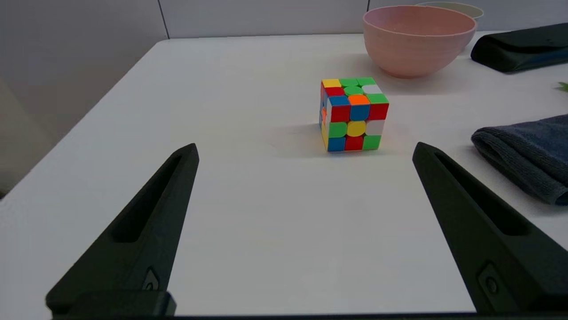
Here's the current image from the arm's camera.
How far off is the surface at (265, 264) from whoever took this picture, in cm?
20.7 cm
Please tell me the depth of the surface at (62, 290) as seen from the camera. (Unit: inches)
2.4 in
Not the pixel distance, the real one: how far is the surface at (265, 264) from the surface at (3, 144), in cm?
97.2 cm
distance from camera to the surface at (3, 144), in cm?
78.5 cm
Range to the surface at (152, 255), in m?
0.076 m
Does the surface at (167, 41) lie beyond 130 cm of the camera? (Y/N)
N
